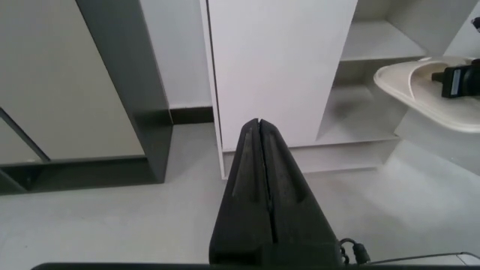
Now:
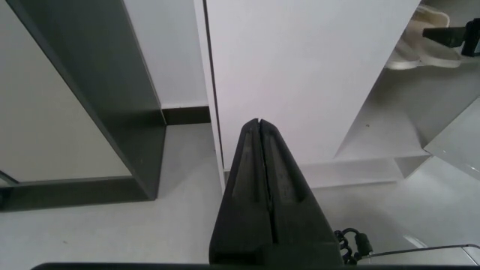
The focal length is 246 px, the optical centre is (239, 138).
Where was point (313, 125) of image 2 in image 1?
[295, 106]
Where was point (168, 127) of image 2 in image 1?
[174, 126]
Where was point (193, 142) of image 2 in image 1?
[197, 138]
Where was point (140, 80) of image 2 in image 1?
[154, 80]
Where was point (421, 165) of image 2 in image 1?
[394, 150]
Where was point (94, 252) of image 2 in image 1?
[108, 228]
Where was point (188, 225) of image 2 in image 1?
[192, 205]
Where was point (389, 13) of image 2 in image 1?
[337, 10]
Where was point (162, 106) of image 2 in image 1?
[170, 107]
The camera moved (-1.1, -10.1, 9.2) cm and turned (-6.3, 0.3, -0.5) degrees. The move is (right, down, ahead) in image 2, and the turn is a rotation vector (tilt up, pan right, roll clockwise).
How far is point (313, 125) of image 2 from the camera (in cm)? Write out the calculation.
Match in image 1: (295, 106)
Lens distortion: small
With the camera's turn undone = (295, 106) rotated by (6.3, -0.3, 0.5) degrees = (295, 79)
Parallax in y = 79 - 125 = -46 px
Pixels from centre = 79 - 138 = -59 px
Depth = (focal length · move down - pixels from centre · move ahead) / parallax = (246 · (-10.1) - (-59) · 9.2) / (-46) = (-2484.6 - (-542.8)) / (-46) = -1941.8 / (-46) = 42.2 cm
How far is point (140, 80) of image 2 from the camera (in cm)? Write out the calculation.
Match in image 1: (154, 80)
Lens distortion: small
With the camera's turn undone = (154, 80) rotated by (6.3, -0.3, 0.5) degrees = (150, 50)
Parallax in y = 50 - 80 = -30 px
Pixels from centre = 50 - 138 = -88 px
Depth = (focal length · move down - pixels from centre · move ahead) / parallax = (246 · (-10.1) - (-88) · 9.2) / (-30) = (-2484.6 - (-809.6)) / (-30) = -1675 / (-30) = 55.8 cm
